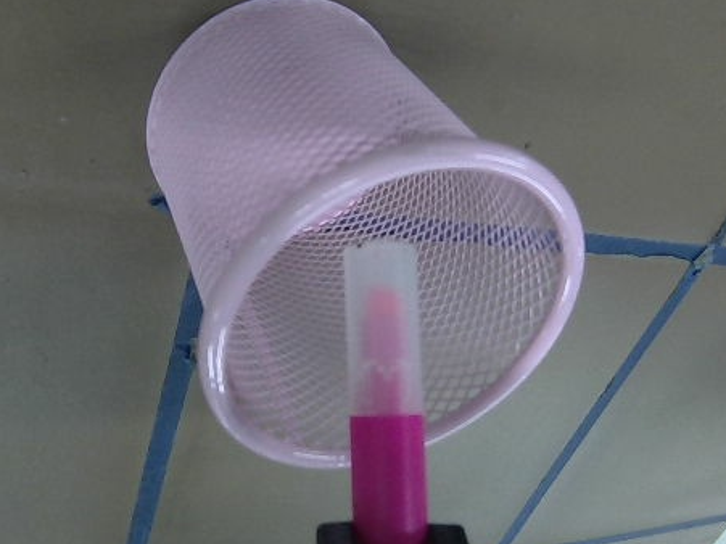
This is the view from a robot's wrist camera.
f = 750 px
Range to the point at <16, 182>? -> 8.4 in
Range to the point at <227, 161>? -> 6.5 in
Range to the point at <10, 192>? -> 8.5 in
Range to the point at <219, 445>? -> 12.5 in
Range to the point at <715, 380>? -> 17.3 in
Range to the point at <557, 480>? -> 17.6 in
